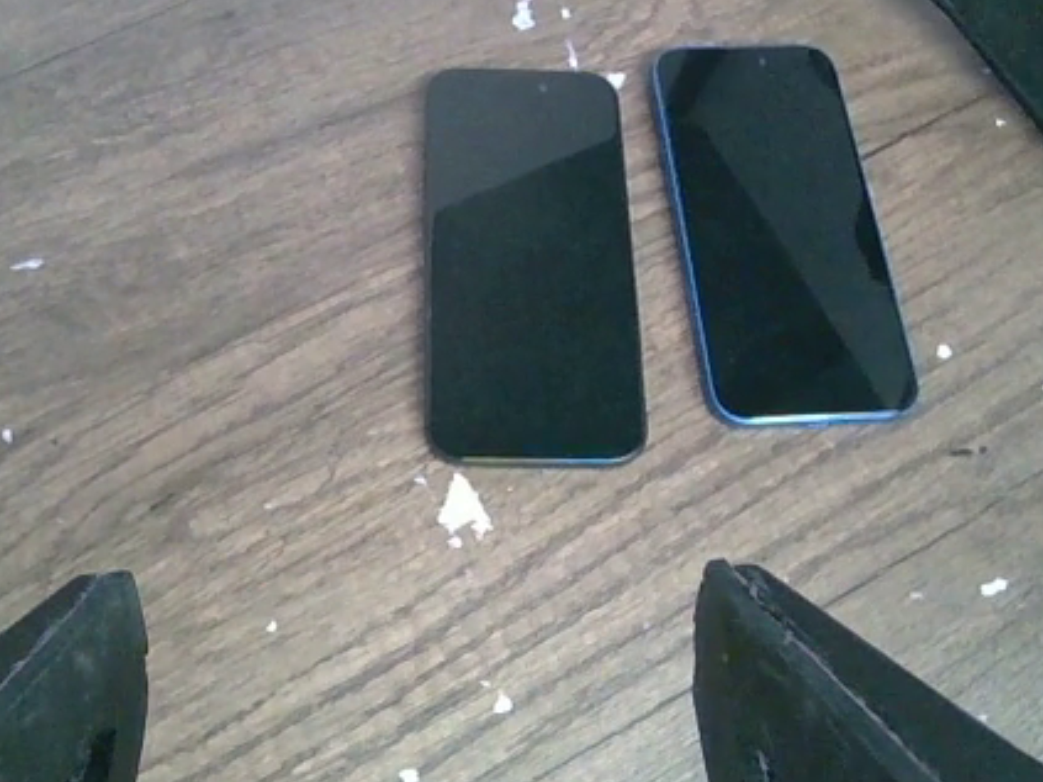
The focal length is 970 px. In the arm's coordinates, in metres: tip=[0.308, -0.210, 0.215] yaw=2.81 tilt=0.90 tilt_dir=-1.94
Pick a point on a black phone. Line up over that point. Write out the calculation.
Black phone: pixel (533, 314)
Where the gripper would land: (388, 712)
Gap right in the image ≈ 0.048 m
Gap up in the image ≈ 0.120 m
Image right, in the arm's axes = (cos(yaw), sin(yaw)) = (cos(2.81), sin(2.81)) = (-0.946, 0.326)
Image up, in the arm's axes = (-sin(yaw), cos(yaw)) = (-0.326, -0.946)
Move = gap right × image right + gap up × image up = 0.048 × (-0.946, 0.326) + 0.120 × (-0.326, -0.946) = (-0.085, -0.098) m
New position = tip + move = (0.308, -0.210) + (-0.085, -0.098) = (0.223, -0.308) m
Length of the move = √((-0.085)² + (-0.098)²) = 0.130 m
Lined up before the move (within 0.02 m)? 0.130 ≥ 0.02, so no
